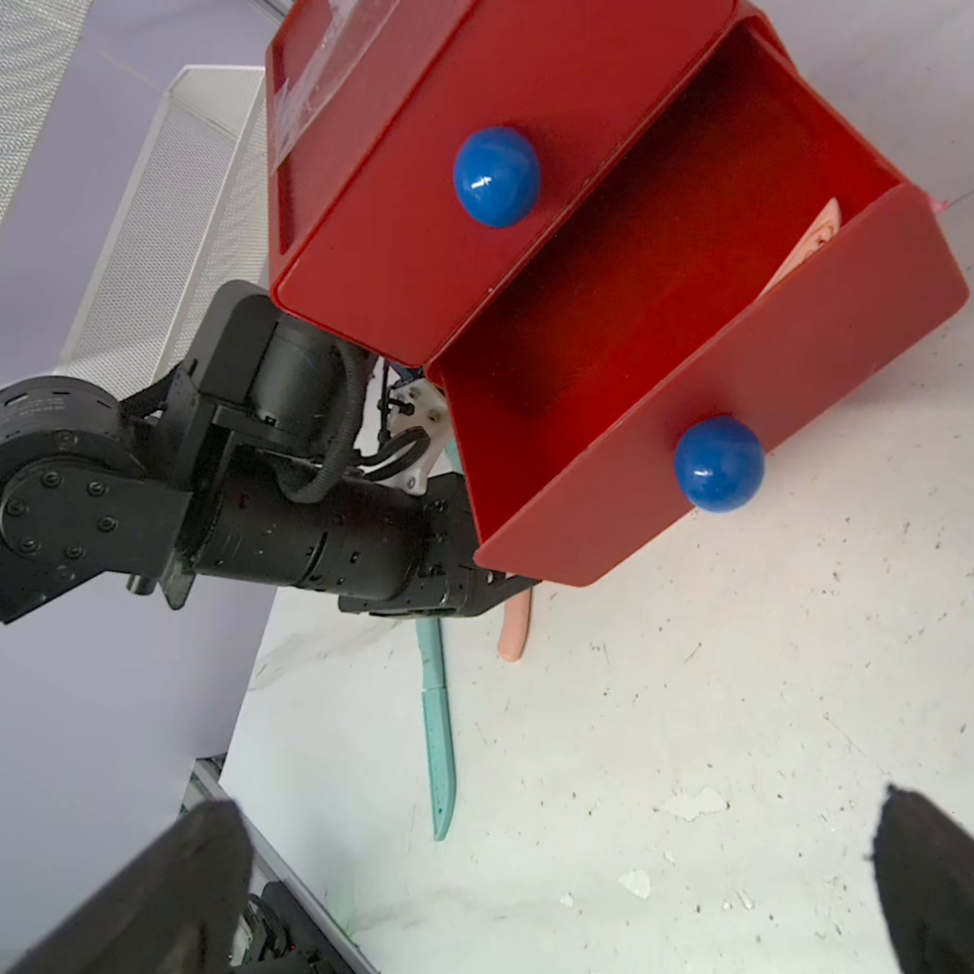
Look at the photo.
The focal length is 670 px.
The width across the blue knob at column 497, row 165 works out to 3 cm.
